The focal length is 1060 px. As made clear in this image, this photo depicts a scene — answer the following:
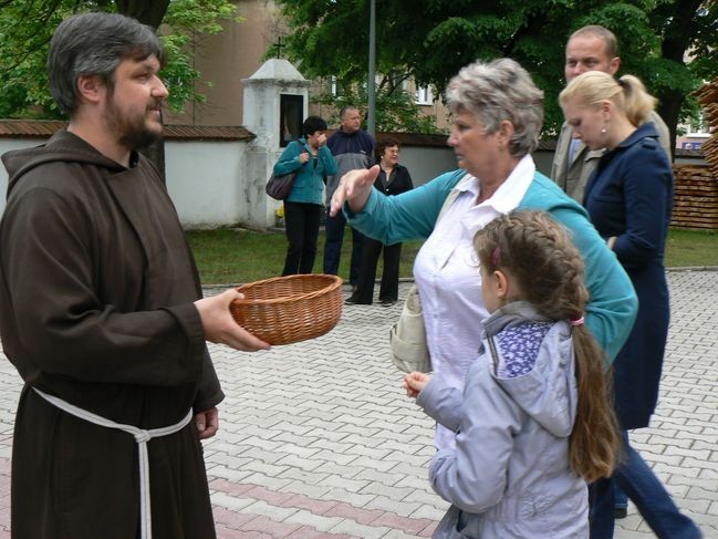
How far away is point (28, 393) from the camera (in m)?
2.64

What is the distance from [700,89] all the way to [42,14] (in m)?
13.5

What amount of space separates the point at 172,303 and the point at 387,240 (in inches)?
48.1

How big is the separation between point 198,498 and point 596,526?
1.82m

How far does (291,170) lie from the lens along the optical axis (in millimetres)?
11032

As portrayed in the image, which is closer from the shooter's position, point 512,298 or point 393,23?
point 512,298

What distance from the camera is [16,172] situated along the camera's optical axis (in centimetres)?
253

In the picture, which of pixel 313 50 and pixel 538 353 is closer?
pixel 538 353

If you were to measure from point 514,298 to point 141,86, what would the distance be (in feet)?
3.52

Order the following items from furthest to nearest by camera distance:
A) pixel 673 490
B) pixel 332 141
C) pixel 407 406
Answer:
pixel 332 141, pixel 407 406, pixel 673 490

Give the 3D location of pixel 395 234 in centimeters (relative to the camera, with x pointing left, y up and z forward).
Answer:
(-13, 12, 369)

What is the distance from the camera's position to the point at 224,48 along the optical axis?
35627 mm

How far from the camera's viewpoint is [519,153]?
10.2ft

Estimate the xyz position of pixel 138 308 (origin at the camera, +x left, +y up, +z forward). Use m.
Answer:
(0.53, -0.09, 2.56)

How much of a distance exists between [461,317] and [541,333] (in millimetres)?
486

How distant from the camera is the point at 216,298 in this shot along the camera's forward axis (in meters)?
2.52

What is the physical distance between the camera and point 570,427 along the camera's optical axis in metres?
2.68

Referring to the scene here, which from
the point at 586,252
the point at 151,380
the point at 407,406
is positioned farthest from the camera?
the point at 407,406

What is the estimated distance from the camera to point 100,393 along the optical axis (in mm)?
2539

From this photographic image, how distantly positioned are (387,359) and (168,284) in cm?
596

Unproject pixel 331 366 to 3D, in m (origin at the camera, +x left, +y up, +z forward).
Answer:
(0.21, -0.75, 8.11)

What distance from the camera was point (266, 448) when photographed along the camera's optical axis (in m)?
5.85

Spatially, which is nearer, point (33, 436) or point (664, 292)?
point (33, 436)
